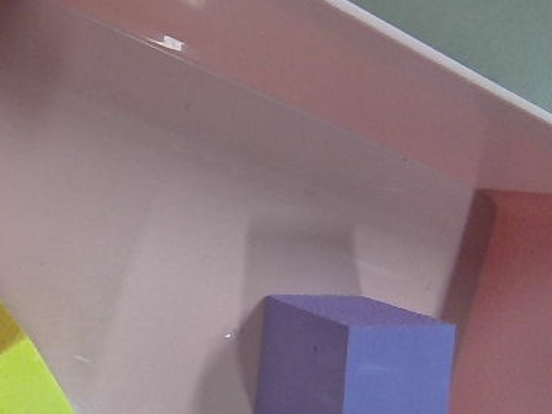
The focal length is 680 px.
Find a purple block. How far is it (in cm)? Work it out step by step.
Pixel: (355, 368)
Endpoints: (259, 376), (447, 392)
Size in the image = √((447 − 259)² + (392 − 376)²) = 189 px
Real size ≈ 8.3 cm
Distance = focal length × real size ÷ size in the image = 680 × 8.3 ÷ 189 = 29.9 cm
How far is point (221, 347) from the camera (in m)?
0.316
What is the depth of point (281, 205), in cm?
32.7
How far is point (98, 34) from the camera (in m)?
0.283
